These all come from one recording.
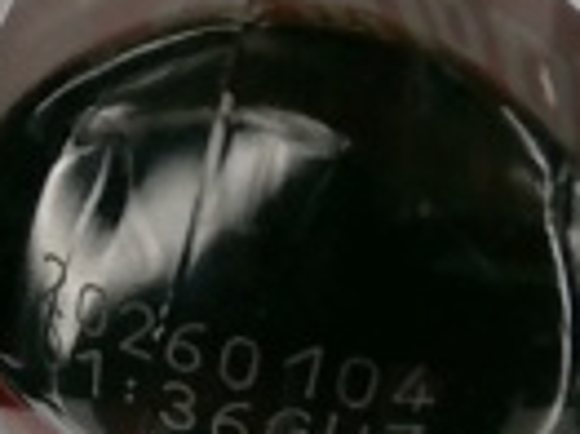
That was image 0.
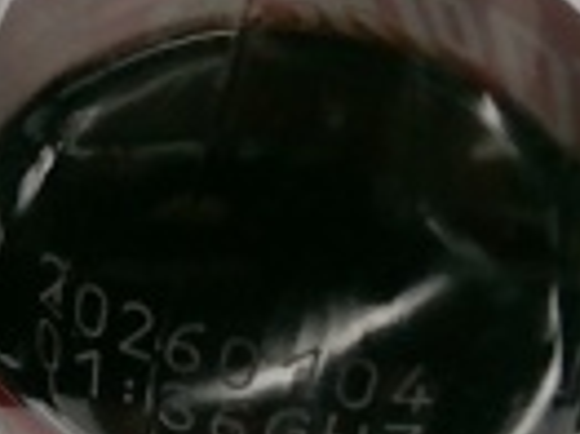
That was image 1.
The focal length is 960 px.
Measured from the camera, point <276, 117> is 6.8 cm away.
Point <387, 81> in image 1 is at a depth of 6.8 cm.
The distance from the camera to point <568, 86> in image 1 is 7.1 cm.
